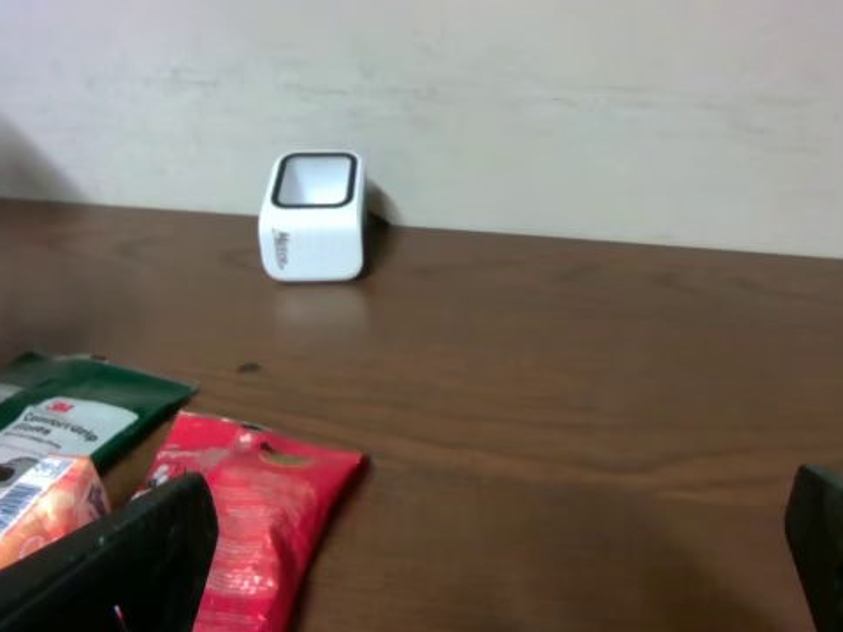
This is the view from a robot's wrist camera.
Tell me whether the small orange box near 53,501 is left or right of the end effector.
left
Project the fingertip-to-red snack bag near 276,476 vector onto the approach axis: how long is it, in cm?
14.4
How far is the red snack bag near 276,476 displaced sideways from the gripper fingers, in cm? Count right as positive.
-10.4
Would the small orange box remain out ahead of the end effector after it moves 20 cm forward?
No.
